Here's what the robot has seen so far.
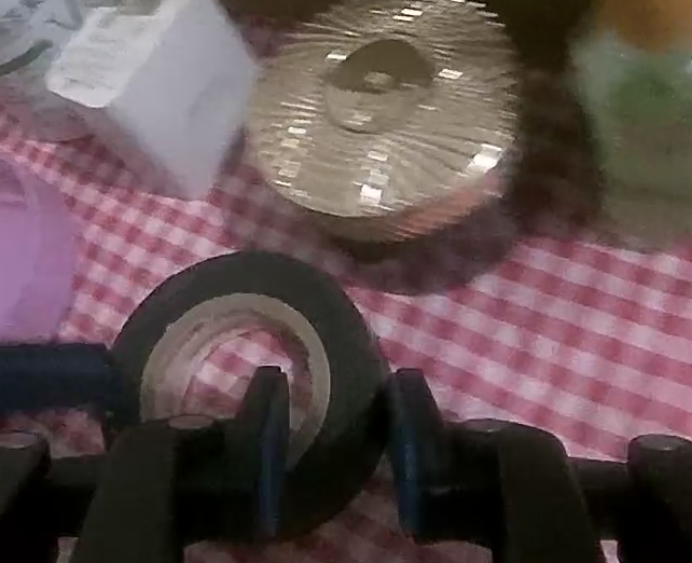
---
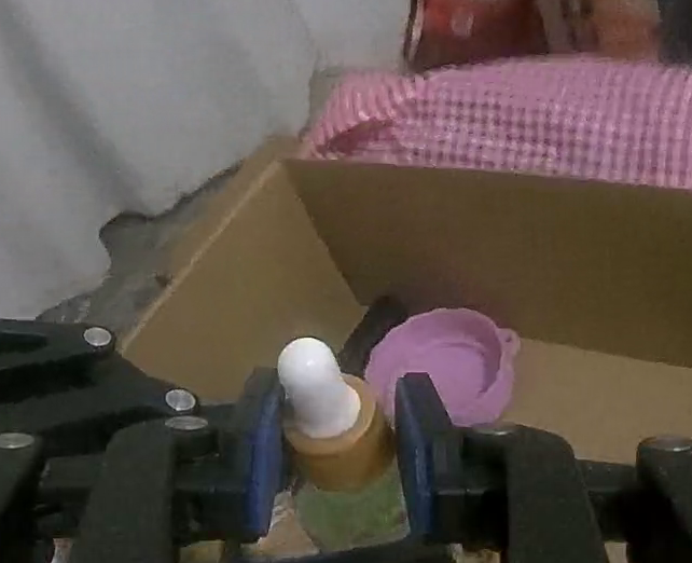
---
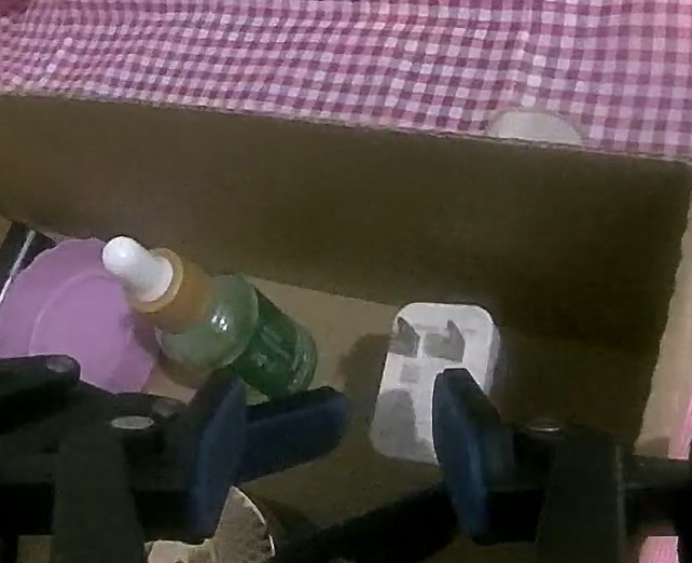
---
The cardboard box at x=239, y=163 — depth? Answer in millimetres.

212 mm

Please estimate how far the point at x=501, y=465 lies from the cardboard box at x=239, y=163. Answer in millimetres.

136 mm

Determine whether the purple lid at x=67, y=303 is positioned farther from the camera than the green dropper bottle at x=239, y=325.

Yes

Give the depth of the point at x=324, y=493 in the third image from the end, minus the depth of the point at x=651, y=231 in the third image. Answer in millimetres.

-30 mm

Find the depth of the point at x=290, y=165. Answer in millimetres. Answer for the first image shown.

156 mm

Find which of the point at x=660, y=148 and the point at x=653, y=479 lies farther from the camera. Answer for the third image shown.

The point at x=660, y=148

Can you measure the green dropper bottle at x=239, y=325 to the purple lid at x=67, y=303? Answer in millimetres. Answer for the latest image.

111 mm

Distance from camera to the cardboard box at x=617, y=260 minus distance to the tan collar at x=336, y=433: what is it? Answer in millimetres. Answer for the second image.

188 mm

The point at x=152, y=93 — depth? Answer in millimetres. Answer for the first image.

181 mm

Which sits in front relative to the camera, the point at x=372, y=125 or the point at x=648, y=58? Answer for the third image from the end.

The point at x=648, y=58

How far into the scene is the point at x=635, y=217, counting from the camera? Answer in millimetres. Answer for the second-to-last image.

295 mm

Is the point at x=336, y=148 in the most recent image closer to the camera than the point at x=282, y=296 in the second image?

Yes

